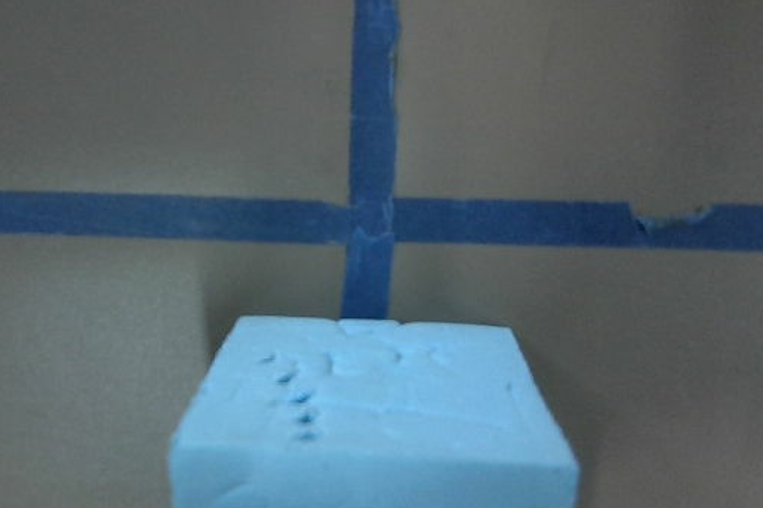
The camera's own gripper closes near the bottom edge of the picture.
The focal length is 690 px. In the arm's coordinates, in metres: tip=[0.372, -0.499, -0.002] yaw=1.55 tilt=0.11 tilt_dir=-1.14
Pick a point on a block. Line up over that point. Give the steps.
Block: pixel (356, 459)
Where the gripper would land: (353, 482)
Gap right in the image ≈ 0.002 m
Gap up in the image ≈ 0.036 m
Image right, in the arm's axes = (cos(yaw), sin(yaw)) = (cos(1.55), sin(1.55)) = (0.021, 1.000)
Image up, in the arm's axes = (-sin(yaw), cos(yaw)) = (-1.000, 0.021)
Move = gap right · image right + gap up · image up = 0.002 · (0.021, 1.000) + 0.036 · (-1.000, 0.021) = (-0.036, 0.003) m
New position = tip + move = (0.372, -0.499) + (-0.036, 0.003) = (0.336, -0.496) m
Length of the move = √((-0.036)² + 0.003²) = 0.036 m
Lined up already (within 0.02 m)? 0.036 ≥ 0.02, so no
